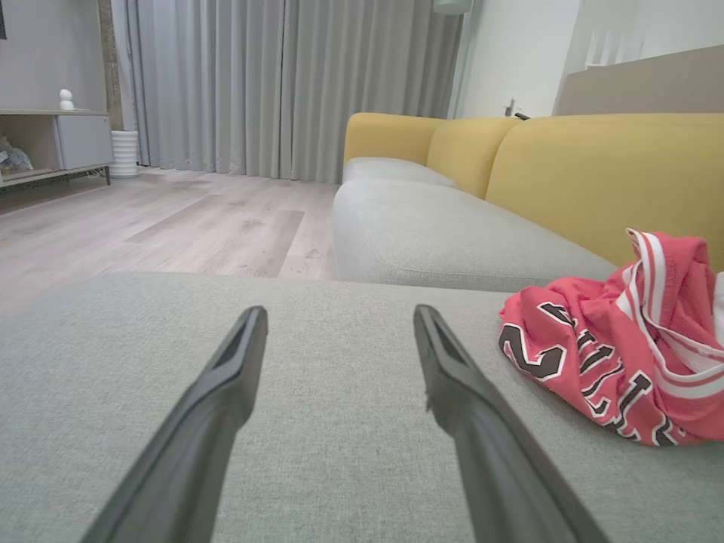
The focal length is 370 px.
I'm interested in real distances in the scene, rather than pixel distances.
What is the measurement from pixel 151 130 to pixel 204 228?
234.8cm

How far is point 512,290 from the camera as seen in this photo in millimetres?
703

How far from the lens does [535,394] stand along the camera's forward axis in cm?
28.8

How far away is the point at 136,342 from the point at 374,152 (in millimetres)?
2823

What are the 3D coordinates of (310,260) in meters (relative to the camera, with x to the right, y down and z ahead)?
(-0.226, -0.047, 1.614)

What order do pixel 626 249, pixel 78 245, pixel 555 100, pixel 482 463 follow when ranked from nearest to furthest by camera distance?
pixel 482 463, pixel 626 249, pixel 78 245, pixel 555 100

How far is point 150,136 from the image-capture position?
3528mm

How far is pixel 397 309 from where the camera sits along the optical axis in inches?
16.03

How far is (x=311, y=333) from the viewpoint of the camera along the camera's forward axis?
33.9cm

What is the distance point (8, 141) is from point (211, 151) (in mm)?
1741

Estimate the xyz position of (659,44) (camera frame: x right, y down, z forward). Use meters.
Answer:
(1.217, -0.932, 1.552)

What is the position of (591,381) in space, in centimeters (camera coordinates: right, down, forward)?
(16.9, 8.1, 27.4)

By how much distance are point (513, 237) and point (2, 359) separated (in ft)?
2.853

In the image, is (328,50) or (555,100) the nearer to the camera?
(555,100)

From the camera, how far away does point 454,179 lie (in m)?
2.147

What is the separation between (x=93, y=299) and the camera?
0.369 meters

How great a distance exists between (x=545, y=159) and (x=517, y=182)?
179mm

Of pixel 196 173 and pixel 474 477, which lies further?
pixel 196 173

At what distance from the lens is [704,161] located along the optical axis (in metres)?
0.721

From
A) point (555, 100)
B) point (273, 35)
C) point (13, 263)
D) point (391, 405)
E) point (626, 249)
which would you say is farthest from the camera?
point (273, 35)

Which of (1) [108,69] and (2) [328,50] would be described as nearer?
(1) [108,69]

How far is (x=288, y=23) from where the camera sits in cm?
330.8

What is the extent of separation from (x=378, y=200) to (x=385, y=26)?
297.7 centimetres
